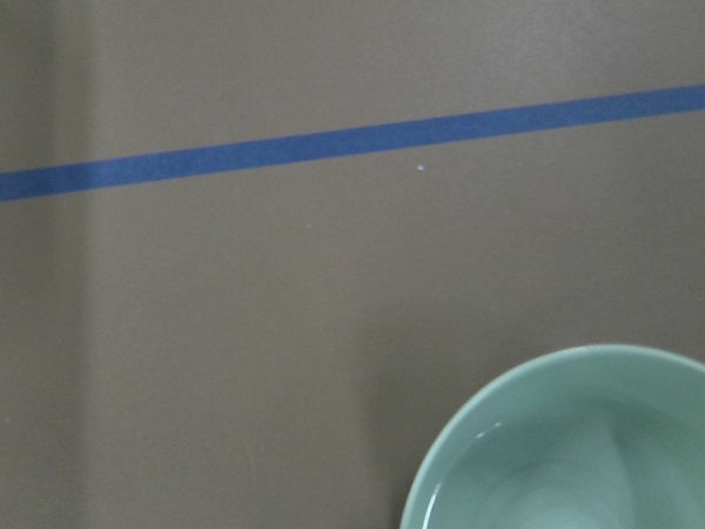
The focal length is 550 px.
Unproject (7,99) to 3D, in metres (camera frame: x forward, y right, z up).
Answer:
(0.195, -0.122, 0.058)

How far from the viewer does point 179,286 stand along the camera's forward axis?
0.601ft

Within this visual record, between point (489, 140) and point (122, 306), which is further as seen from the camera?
point (489, 140)

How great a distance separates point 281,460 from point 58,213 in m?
0.11

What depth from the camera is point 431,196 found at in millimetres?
196

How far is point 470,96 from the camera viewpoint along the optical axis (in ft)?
0.68

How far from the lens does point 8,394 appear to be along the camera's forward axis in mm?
172

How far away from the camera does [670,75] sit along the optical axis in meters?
0.21

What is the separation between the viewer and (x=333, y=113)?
20.1 centimetres

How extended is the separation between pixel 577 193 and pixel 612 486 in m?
0.10

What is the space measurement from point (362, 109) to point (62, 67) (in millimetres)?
109

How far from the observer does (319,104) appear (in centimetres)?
20.2

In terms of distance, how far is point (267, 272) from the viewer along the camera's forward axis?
0.19 metres

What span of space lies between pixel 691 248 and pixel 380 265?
0.12 metres

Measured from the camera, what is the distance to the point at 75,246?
0.18m

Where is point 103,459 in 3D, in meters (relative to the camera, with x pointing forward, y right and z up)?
(0.170, -0.077, -0.061)

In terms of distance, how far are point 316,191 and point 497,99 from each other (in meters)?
0.08

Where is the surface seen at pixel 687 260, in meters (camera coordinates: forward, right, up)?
(0.197, 0.122, 0.002)

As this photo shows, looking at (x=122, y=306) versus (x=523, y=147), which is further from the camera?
(x=523, y=147)

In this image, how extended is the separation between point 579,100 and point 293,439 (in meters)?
0.16
